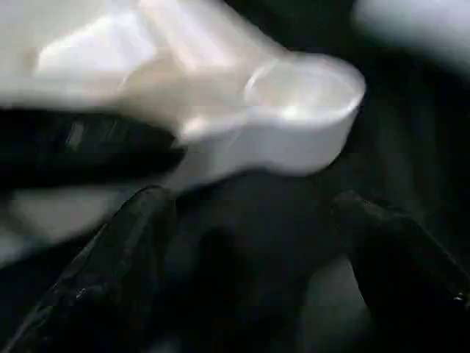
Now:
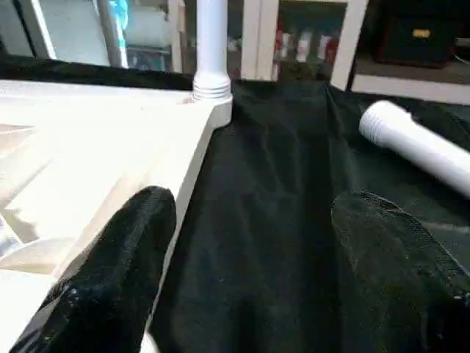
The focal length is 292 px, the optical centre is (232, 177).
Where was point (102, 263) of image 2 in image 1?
on the gripper
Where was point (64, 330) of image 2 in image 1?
on the gripper
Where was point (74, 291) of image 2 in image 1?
on the gripper
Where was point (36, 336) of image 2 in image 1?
on the gripper
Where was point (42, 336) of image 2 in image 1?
on the gripper
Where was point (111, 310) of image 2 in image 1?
on the gripper
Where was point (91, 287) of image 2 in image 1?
on the gripper
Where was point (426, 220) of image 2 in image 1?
out of view
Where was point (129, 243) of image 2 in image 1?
on the gripper
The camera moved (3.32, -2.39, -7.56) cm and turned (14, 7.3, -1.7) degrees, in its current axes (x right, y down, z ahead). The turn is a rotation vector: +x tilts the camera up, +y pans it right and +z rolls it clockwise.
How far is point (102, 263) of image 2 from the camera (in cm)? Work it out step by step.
Same point in image 1: it moves with the camera, so can't triangulate
Depth by eye ~ 6.2 cm
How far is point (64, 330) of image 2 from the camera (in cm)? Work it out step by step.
Same point in image 1: it moves with the camera, so can't triangulate
Depth by eye ~ 5.0 cm
